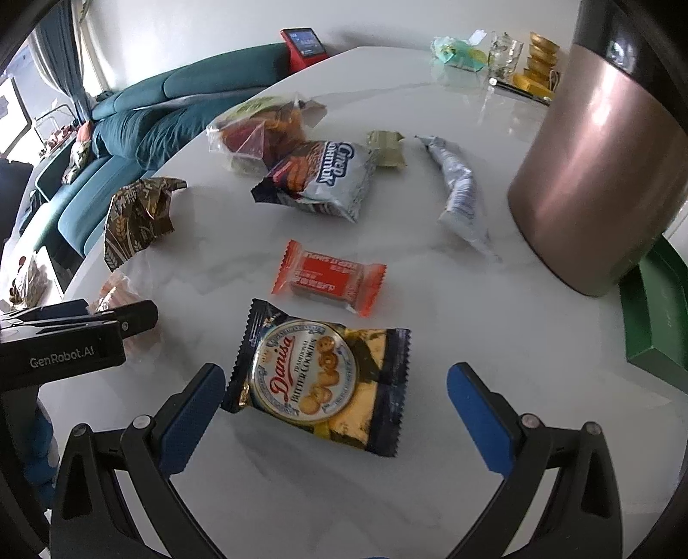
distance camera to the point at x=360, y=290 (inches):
5.6
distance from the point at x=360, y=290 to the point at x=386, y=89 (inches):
14.1
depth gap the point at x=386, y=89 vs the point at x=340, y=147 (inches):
5.8
